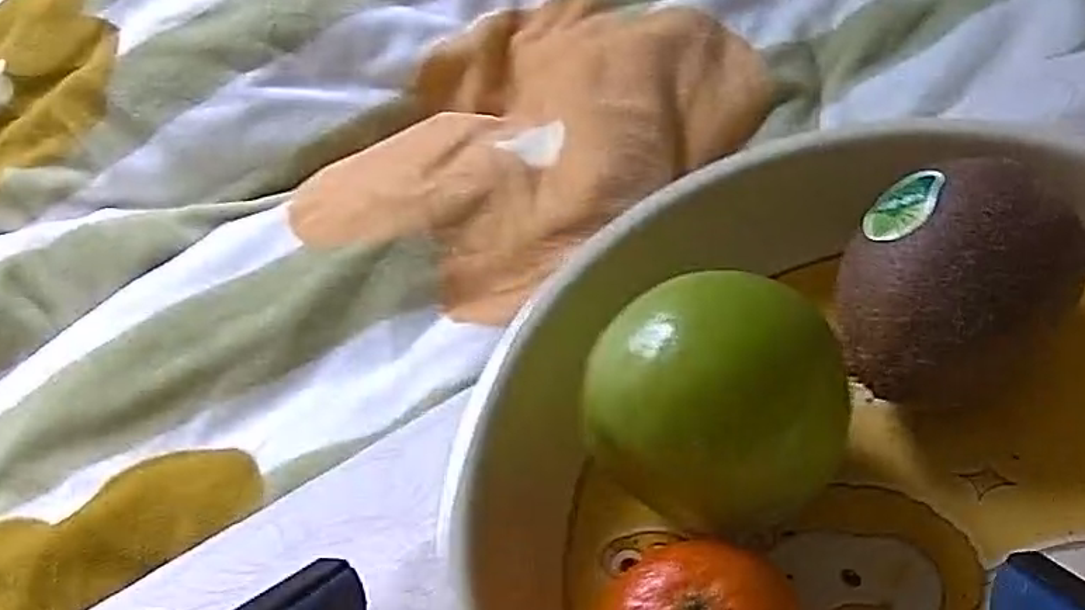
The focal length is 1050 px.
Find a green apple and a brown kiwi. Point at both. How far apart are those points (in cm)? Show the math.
Green apple: at (714, 398), depth ≈ 19.6 cm
Brown kiwi: at (974, 300), depth ≈ 21.1 cm
Offset in the image plane ≈ 5.8 cm
Depth offset = 21.1 - 19.6 = 1.5 cm
Distance = sqrt(offset in the image plane^2 + depth offset^2) = sqrt(5.8^2 + 1.5^2) = 6.0 cm
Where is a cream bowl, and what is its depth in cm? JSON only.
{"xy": [496, 482], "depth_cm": 21.0}
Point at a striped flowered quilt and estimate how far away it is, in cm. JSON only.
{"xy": [201, 142], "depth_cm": 62.8}
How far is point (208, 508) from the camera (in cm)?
46.7
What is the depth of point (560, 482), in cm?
22.5
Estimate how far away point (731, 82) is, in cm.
59.9
